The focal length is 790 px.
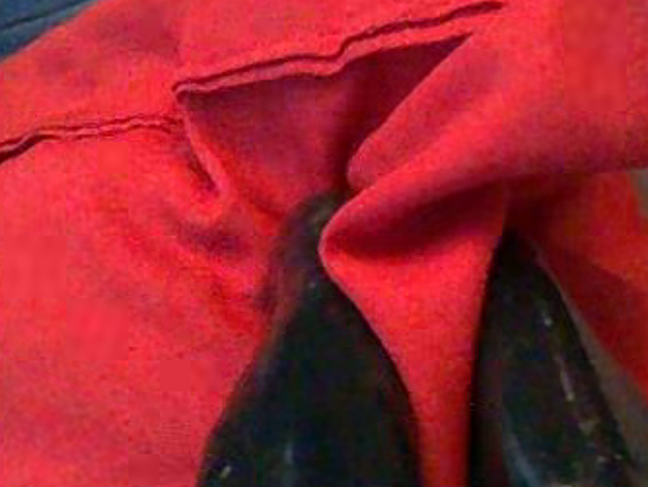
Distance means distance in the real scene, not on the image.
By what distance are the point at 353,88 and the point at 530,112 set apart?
0.097 feet

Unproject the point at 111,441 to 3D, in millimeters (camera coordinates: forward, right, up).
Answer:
(105, -27, -26)

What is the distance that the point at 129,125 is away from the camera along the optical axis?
120mm

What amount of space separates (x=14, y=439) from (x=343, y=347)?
6.7 cm

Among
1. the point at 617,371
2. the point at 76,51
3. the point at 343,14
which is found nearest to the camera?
the point at 617,371

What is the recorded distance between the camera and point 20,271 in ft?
0.39

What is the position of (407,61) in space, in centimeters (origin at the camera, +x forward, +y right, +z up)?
(8.4, 0.9, 2.0)

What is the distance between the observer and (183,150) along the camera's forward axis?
0.377 ft

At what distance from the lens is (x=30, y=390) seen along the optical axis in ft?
0.37

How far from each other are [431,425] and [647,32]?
3.8cm

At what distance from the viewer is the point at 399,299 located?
0.07 meters

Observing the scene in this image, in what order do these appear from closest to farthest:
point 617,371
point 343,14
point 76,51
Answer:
point 617,371 → point 343,14 → point 76,51

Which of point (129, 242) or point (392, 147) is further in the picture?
point (129, 242)

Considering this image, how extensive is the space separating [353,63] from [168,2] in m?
0.05

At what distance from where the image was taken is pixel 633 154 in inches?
2.63

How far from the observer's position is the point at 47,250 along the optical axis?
0.12 meters

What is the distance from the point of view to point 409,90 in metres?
0.09

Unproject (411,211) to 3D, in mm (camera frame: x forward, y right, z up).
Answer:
(71, 8, 3)

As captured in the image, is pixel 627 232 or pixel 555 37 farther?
pixel 627 232

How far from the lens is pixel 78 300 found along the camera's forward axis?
0.370 feet

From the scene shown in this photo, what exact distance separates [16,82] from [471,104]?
0.335 feet

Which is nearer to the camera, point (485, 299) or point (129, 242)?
point (485, 299)

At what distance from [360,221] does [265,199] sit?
36 millimetres
